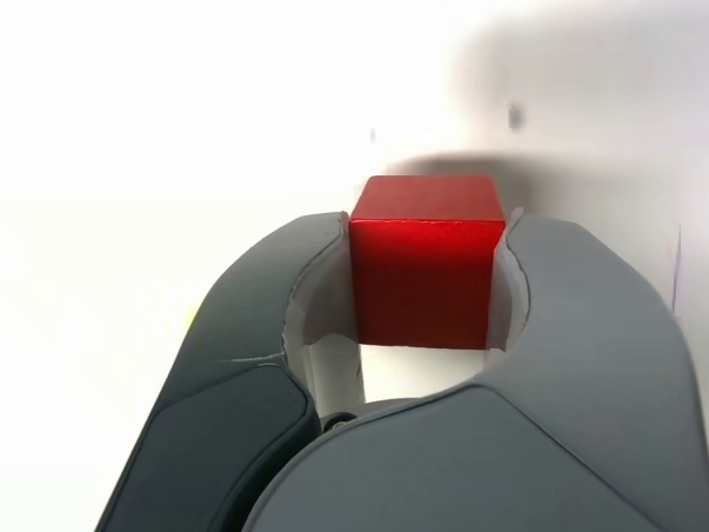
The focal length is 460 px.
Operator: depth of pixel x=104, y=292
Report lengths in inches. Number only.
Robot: 10.1
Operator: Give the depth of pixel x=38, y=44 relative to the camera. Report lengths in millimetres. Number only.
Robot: 203
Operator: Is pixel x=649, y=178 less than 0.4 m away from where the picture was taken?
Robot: Yes.
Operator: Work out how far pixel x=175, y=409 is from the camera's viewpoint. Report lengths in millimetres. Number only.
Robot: 71
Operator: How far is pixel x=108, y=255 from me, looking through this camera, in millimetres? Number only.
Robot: 246
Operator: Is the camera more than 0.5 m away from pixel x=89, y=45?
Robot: No.
